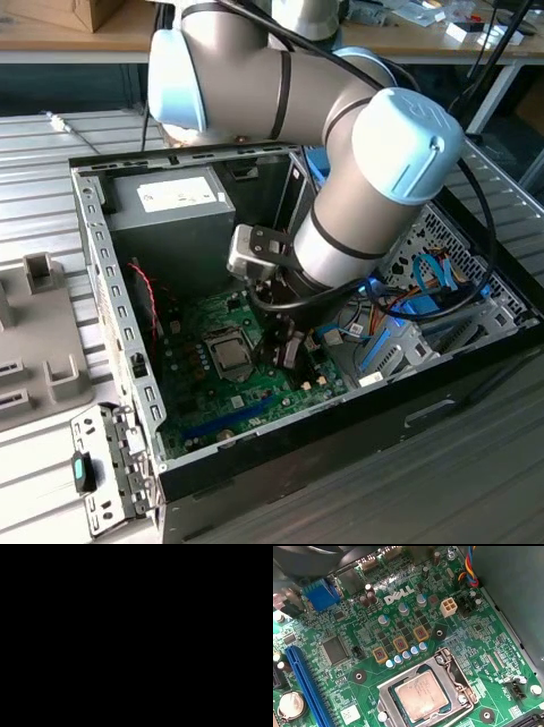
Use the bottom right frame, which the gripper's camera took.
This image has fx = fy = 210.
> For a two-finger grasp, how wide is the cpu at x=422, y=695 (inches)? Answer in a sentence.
The width across the cpu at x=422, y=695 works out to 1.3 inches.
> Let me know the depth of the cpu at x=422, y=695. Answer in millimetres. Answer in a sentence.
The cpu at x=422, y=695 sits 161 millimetres from the camera.
